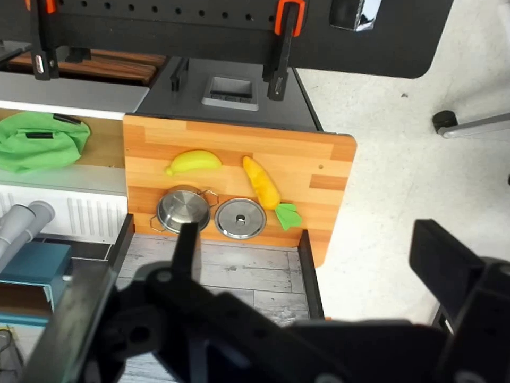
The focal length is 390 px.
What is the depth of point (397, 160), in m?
1.274
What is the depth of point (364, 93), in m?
1.167
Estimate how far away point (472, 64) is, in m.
1.112
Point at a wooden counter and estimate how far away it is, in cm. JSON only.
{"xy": [326, 213], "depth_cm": 73.4}
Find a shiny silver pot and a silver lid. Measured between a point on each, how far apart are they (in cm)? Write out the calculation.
Shiny silver pot: at (183, 209), depth ≈ 73.6 cm
Silver lid: at (240, 219), depth ≈ 74.2 cm
Gap in the image plane ≈ 11.1 cm
Depth gap = 74.2 - 73.6 = 0.6 cm
Distance = √(gap in the image plane² + depth gap²) = √(11.1² + 0.6²) = 11.1 cm
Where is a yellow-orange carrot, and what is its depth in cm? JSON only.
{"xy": [261, 183], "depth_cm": 68.6}
